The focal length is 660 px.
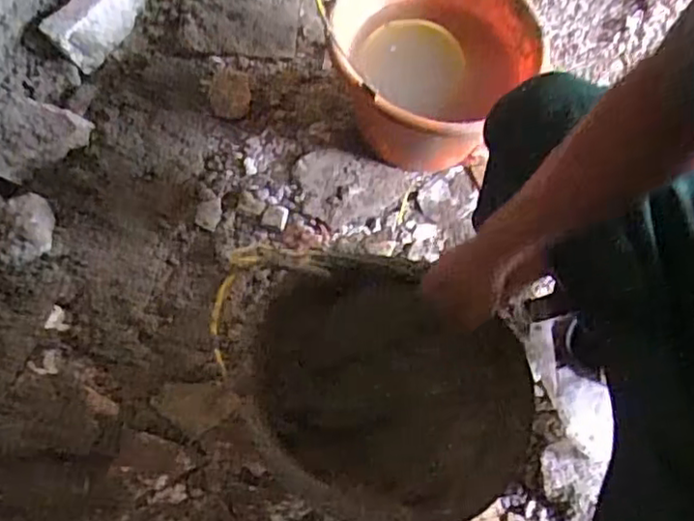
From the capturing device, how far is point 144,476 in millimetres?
813

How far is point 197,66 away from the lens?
1.032 metres

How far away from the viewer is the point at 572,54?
3.371 feet

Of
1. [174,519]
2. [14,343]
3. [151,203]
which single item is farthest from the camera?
[151,203]

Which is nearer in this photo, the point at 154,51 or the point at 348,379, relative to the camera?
the point at 348,379

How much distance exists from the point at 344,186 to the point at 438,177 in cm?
13.6

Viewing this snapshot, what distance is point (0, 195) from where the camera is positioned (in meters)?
0.974

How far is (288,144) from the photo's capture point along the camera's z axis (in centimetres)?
98.2

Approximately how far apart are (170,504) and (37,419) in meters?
0.202

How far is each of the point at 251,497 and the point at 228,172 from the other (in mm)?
450

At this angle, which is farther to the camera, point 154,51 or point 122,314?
point 154,51

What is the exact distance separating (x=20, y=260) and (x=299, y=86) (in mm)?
471

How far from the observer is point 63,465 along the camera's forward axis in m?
0.825

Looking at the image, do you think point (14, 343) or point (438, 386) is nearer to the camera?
point (438, 386)

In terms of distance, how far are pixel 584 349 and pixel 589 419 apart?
0.080 meters

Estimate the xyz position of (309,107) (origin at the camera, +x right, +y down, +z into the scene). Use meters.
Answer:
(-0.056, -0.232, 0.997)

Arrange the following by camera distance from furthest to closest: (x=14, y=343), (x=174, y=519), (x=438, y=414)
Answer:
(x=14, y=343) > (x=174, y=519) > (x=438, y=414)

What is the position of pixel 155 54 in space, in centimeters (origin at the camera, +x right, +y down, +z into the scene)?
(-30.3, -32.5, 104.6)

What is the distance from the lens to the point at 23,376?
2.809ft

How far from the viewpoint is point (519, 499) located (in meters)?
0.763

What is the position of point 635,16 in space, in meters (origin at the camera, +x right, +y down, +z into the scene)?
(0.462, -0.390, 1.030)

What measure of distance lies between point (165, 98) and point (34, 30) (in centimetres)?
24.0

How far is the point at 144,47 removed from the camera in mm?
1054
